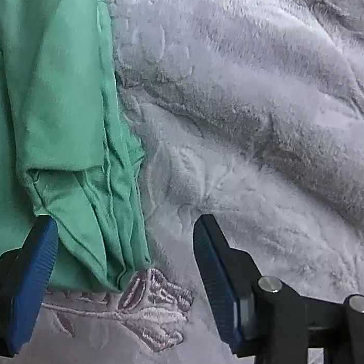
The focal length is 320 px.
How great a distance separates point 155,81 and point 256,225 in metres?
0.10

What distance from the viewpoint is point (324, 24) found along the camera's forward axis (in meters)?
0.16

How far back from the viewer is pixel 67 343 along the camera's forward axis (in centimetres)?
19.0

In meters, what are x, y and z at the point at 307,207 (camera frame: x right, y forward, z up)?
(0.070, 0.171, -0.015)

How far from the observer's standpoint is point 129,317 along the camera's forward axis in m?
0.19

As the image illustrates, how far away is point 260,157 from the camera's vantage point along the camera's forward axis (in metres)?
0.18

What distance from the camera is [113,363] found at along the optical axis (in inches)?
7.22

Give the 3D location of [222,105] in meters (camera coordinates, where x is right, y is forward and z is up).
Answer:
(0.024, 0.178, 0.042)

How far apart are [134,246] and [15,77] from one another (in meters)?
0.12

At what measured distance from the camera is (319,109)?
0.16 metres

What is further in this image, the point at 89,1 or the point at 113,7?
the point at 113,7

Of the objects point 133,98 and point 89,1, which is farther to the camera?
point 133,98

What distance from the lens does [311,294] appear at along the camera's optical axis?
0.17m

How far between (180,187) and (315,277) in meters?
0.10

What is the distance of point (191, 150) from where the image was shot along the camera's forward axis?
187 mm

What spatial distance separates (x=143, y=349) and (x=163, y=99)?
15.5 centimetres
